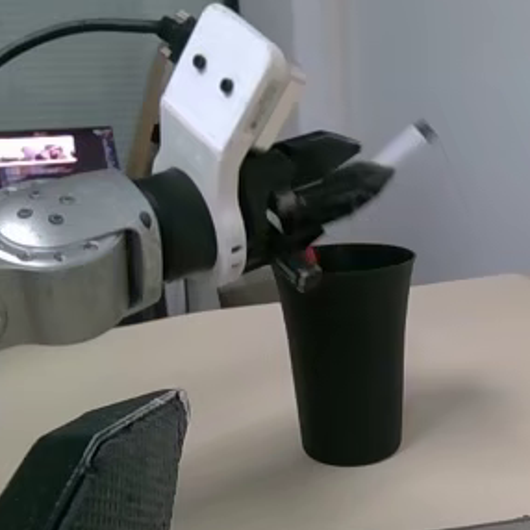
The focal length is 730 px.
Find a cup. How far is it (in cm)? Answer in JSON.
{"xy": [332, 416], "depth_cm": 40.7}
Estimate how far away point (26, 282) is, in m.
0.27
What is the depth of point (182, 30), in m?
0.30
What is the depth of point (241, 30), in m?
0.28
